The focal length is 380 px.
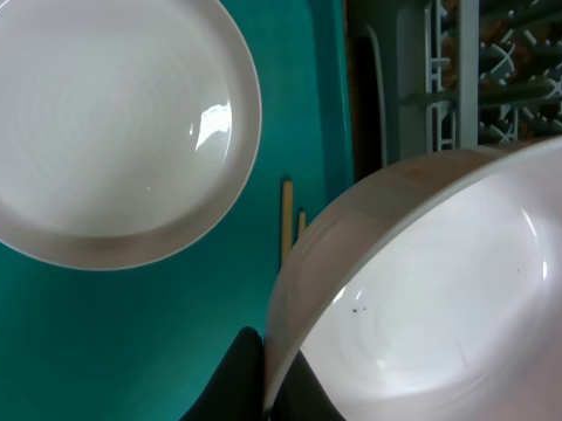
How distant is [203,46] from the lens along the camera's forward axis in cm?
23.2

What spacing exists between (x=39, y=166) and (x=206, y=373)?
0.584 feet

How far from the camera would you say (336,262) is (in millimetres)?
71

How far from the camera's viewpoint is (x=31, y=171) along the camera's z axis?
0.221 metres

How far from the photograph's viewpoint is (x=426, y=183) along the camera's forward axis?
2.81 inches

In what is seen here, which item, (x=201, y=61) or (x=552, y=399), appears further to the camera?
(x=201, y=61)

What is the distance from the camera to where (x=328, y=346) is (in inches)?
4.45

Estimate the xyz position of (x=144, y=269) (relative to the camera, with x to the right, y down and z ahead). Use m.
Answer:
(-0.091, 0.040, 0.250)

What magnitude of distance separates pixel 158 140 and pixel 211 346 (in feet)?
0.484

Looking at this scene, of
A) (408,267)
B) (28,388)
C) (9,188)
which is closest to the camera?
(408,267)

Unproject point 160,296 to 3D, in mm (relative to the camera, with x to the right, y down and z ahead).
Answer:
(-82, 59, 256)

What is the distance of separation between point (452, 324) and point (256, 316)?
0.571 feet

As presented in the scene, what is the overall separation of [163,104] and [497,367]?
0.215m

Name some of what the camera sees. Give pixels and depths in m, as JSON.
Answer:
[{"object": "plate", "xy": [82, 117], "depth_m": 0.224}, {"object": "bowl", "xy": [452, 291], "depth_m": 0.116}]

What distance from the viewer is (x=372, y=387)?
0.123 metres

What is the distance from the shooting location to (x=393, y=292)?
4.40 inches

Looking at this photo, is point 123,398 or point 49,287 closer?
point 49,287

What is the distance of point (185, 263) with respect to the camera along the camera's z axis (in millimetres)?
257
